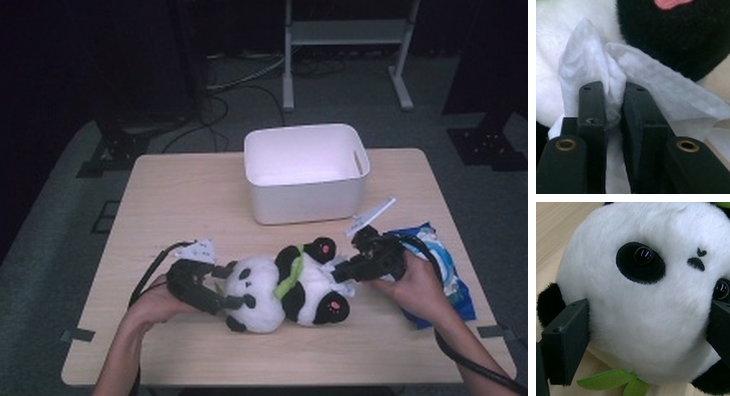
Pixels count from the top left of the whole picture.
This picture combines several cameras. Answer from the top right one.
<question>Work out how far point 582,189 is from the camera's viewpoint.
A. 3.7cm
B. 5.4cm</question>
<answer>B. 5.4cm</answer>
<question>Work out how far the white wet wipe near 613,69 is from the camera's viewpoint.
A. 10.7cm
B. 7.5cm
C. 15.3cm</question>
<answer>A. 10.7cm</answer>
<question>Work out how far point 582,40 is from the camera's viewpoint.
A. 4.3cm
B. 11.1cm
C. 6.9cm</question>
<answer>B. 11.1cm</answer>
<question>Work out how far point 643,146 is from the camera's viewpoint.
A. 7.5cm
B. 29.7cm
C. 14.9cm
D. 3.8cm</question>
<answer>A. 7.5cm</answer>
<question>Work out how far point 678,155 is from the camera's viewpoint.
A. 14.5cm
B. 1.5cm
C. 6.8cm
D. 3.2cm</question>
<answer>C. 6.8cm</answer>
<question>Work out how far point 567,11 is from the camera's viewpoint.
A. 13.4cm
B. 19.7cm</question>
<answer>A. 13.4cm</answer>
